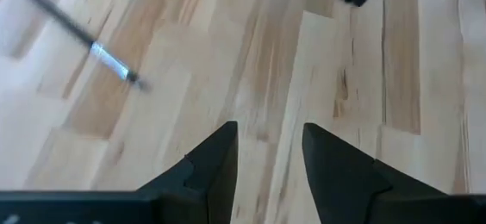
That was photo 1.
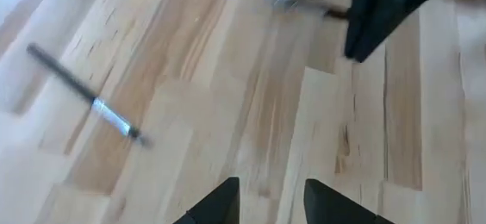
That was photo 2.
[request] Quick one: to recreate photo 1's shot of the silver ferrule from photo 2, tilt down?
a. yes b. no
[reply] a
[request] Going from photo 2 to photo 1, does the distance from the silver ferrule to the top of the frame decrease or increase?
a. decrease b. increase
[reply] a
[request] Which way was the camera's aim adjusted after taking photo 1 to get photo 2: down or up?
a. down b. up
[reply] b
